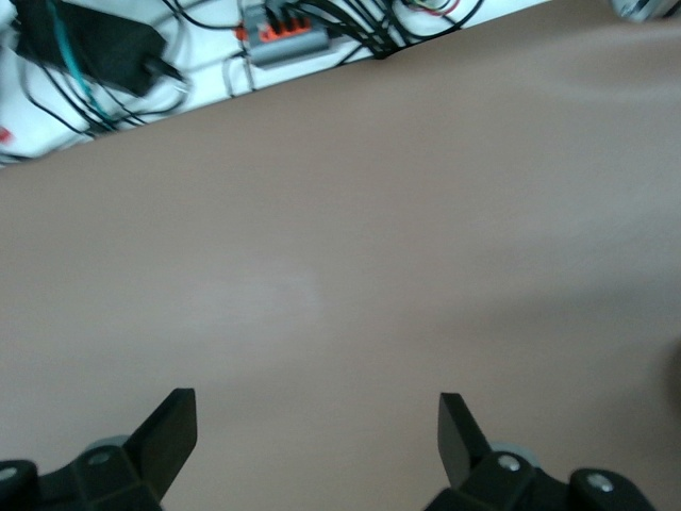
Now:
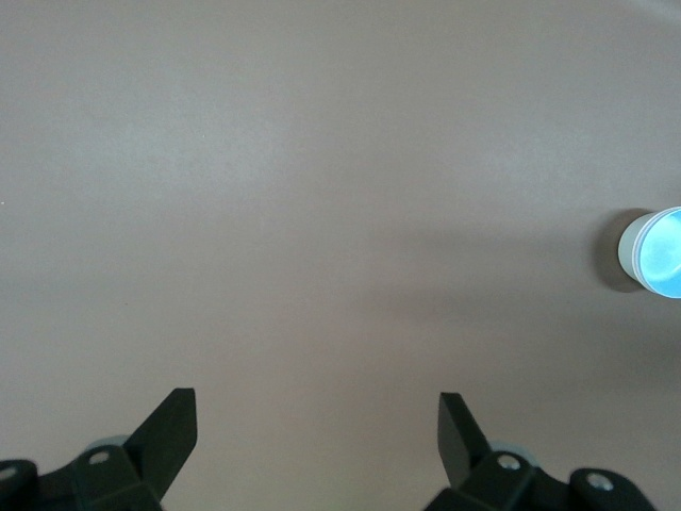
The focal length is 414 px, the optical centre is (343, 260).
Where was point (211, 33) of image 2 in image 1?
[139, 271]
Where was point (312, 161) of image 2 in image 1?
[266, 374]
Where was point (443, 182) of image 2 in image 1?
[423, 359]
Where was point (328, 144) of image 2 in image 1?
[279, 350]
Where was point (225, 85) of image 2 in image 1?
[162, 318]
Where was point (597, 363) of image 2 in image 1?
out of view
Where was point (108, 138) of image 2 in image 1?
[65, 402]
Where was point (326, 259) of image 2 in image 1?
[311, 485]
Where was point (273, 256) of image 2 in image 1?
[252, 494]
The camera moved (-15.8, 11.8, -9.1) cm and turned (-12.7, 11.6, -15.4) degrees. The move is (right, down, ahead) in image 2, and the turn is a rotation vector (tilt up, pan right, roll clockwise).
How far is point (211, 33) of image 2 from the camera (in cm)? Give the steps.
Same point in image 1: (139, 271)
Lens distortion: small
With the camera's turn undone = (139, 271) rotated by (12.7, -11.6, 15.4) degrees = (31, 96)
Disparity in x = 31 - 211 = -180 px
Pixels from centre = 31 - 343 = -312 px
Depth = (focal length × move right - pixels from centre × move ahead) / disparity = (414 × (-15.8) - (-312) × (-9.1)) / (-180) = (-6541.2 - 2839.2) / (-180) = -9380.4 / (-180) = 52.1 cm
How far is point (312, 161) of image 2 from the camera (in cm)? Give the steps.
Same point in image 1: (266, 374)
Lens distortion: small
With the camera's turn undone = (266, 374) rotated by (12.7, -11.6, 15.4) degrees = (162, 248)
Disparity in x = 162 - 312 = -150 px
Pixels from centre = 162 - 343 = -181 px
Depth = (focal length × move right - pixels from centre × move ahead) / disparity = (414 × (-15.8) - (-181) × (-9.1)) / (-150) = (-6541.2 - 1647.1) / (-150) = -8188.3 / (-150) = 54.6 cm
